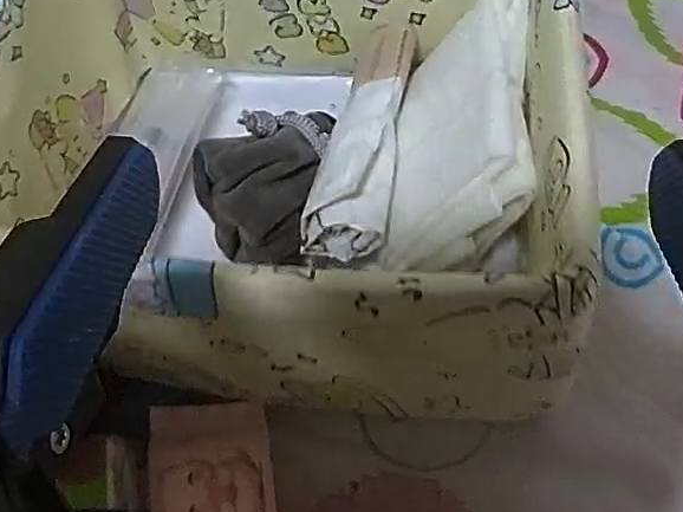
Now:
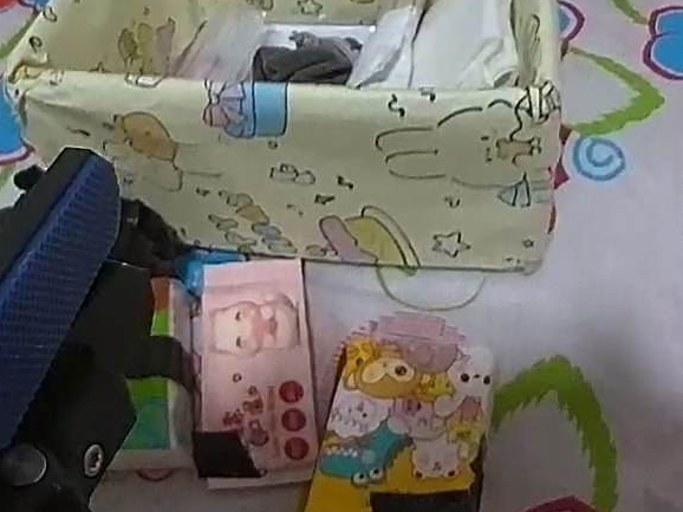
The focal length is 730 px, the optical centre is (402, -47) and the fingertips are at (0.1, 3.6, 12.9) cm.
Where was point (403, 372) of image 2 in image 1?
out of view
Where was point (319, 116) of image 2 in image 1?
[261, 309]
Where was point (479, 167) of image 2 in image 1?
[482, 350]
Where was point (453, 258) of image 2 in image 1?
[450, 414]
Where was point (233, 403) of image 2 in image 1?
out of view
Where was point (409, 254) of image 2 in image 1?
[395, 410]
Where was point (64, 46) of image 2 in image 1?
out of view
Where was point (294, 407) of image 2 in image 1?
out of view
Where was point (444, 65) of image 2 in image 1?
[438, 173]
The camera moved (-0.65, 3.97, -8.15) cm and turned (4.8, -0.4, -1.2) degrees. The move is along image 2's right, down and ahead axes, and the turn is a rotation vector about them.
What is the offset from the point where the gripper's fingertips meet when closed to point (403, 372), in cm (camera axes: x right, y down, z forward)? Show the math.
In image 1: out of view, so can't triangulate
Depth by eye ≈ 20.9 cm
Right of the camera ≈ 0.0 cm
Down from the camera ≈ 13.6 cm
From the fingertips = (right, down, depth) - fingertips = (0.0, 13.6, 20.9) - (0.1, 3.6, 12.9) = (-0.1, 10.0, 8.0) cm
Would closing now pinch that exact spot? no
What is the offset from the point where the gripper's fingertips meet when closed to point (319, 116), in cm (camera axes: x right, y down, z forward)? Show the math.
In image 1: (261, 309)
Lens distortion: too large to triangulate
Depth by eye ≈ 21.9 cm
Right of the camera = (x - centre x) * depth / focal length = (319 - 402) * 21.9 / 730 = -2.5 cm
Down from the camera = (y - centre y) * depth / focal length = (116 - (-47)) * 21.9 / 730 = 4.9 cm
From the fingertips = (right, down, depth) - fingertips = (-2.5, 4.9, 21.9) - (0.1, 3.6, 12.9) = (-2.6, 1.3, 9.0) cm
Would closing now pinch that exact spot? no
